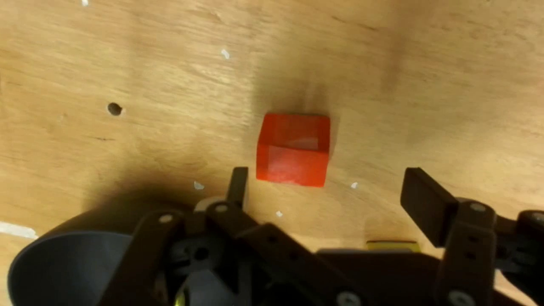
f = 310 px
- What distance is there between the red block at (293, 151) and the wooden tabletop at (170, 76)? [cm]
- Approximately 9.0 centimeters
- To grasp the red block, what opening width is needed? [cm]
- Approximately 3.9 centimeters
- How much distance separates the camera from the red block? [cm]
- Approximately 16.8 centimeters
